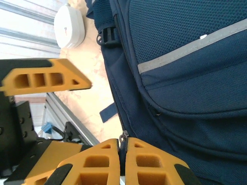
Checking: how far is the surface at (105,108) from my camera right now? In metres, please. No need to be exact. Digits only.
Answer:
0.33
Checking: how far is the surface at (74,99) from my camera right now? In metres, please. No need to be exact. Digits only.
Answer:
0.43
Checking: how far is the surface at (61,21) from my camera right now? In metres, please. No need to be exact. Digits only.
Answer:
0.39
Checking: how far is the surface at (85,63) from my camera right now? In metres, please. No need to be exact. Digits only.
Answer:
0.39
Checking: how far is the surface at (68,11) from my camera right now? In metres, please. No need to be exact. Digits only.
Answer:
0.36
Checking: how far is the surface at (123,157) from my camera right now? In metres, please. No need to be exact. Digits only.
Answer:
0.08
